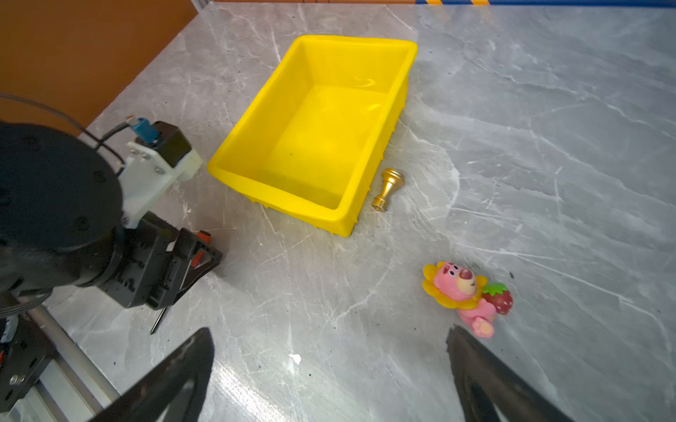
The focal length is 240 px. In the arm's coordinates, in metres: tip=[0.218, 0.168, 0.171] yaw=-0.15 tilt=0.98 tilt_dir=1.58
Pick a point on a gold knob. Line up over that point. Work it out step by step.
Gold knob: at (388, 188)
Where the gripper would land: (365, 339)
Gap right in the image ≈ 0.041 m
Gap up in the image ≈ 0.146 m
Image right, in the arm's axes = (cos(yaw), sin(yaw)) = (cos(-0.15), sin(-0.15)) = (0.989, -0.149)
Image up, in the arm's axes = (-sin(yaw), cos(yaw)) = (0.149, 0.989)
Move = gap right × image right + gap up × image up = 0.041 × (0.989, -0.149) + 0.146 × (0.149, 0.989) = (0.062, 0.138) m
Target = tip + move = (0.218, 0.168) + (0.062, 0.138) = (0.280, 0.306) m
Distance to move = √(0.062² + 0.138²) = 0.151 m
Lined up before moving (within 0.02 m)? 0.151 ≥ 0.02, so no
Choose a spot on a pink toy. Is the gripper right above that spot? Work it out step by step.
Pink toy: at (462, 292)
Where the gripper would land: (365, 339)
Gap right in the image ≈ 0.087 m
Gap up in the image ≈ 0.031 m
Image right, in the arm's axes = (cos(yaw), sin(yaw)) = (cos(-0.15), sin(-0.15)) = (0.989, -0.149)
Image up, in the arm's axes = (-sin(yaw), cos(yaw)) = (0.149, 0.989)
Move = gap right × image right + gap up × image up = 0.087 × (0.989, -0.149) + 0.031 × (0.149, 0.989) = (0.091, 0.018) m
Target = tip + move = (0.218, 0.168) + (0.091, 0.018) = (0.309, 0.186) m
Distance to move = √(0.091² + 0.018²) = 0.093 m
Lined up (within 0.02 m)? 0.093 ≥ 0.02, so no
